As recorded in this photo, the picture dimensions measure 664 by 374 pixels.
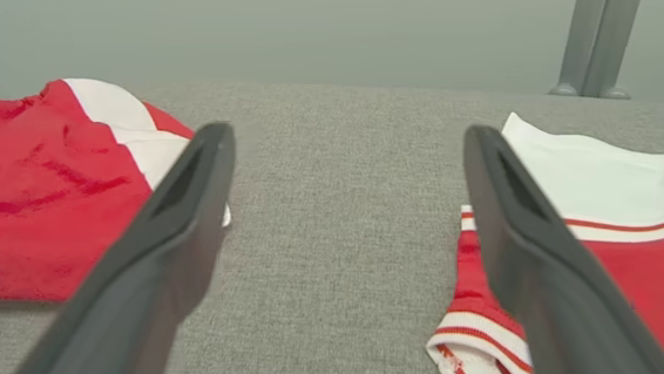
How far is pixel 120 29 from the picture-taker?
761mm

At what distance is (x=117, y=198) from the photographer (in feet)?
0.965

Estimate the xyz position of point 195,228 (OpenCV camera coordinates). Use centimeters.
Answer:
(-2.0, 0.6, 8.5)

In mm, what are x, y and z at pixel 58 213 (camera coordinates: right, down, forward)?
(-136, 13, 287)

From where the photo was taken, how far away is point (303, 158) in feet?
1.181

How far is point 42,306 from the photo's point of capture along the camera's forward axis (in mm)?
266

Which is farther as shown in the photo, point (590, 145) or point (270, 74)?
point (270, 74)

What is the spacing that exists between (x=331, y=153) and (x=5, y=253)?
187 mm

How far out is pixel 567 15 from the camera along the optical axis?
2.268 feet

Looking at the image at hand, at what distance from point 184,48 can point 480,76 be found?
0.402m

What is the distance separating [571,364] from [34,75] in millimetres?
898

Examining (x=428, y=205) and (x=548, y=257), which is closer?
(x=548, y=257)

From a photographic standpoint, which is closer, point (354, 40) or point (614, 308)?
point (614, 308)

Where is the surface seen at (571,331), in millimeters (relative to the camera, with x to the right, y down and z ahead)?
(29, 17, 72)

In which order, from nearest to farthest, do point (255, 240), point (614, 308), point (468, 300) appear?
point (614, 308)
point (468, 300)
point (255, 240)

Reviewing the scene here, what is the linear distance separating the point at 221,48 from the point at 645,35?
548 millimetres

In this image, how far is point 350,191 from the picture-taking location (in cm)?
33.0

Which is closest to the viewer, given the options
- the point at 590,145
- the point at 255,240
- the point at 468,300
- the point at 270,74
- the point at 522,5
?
the point at 468,300

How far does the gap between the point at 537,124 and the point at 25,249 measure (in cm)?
32.6

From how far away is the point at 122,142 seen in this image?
0.325 m

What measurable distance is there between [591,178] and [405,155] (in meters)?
0.109

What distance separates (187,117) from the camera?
412 millimetres

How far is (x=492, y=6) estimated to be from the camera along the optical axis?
694mm
